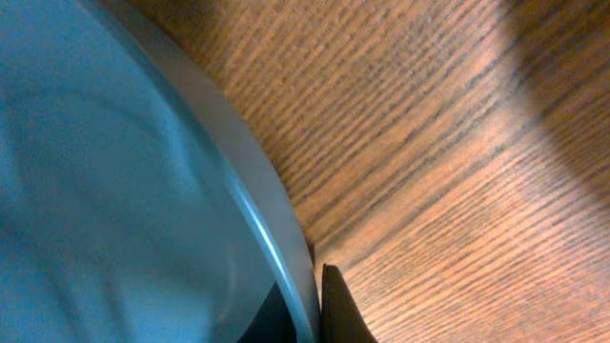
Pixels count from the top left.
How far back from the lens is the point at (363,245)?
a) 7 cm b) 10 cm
b
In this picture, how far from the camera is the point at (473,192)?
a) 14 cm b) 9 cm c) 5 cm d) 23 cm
b
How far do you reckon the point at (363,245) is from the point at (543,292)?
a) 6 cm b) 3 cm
a
